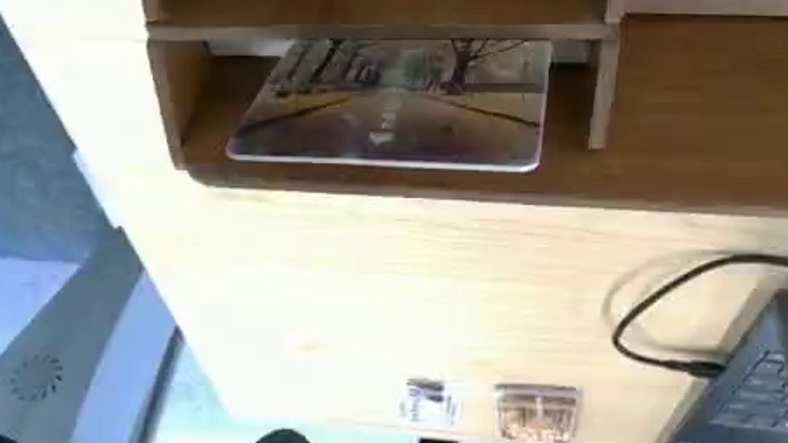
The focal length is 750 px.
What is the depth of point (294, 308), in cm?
49.4
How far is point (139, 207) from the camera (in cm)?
42.1
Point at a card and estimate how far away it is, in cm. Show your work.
Pixel: (394, 99)
Endpoints: (256, 96), (545, 106)
Size in the image = sqrt((545 - 256)^2 + (106 - 96)^2) = 289 px
True size ≈ 5.5 cm
Depth = focal length * true size / size in the image = 750 * 5.5 / 289 = 14.3 cm
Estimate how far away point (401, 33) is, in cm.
15.7
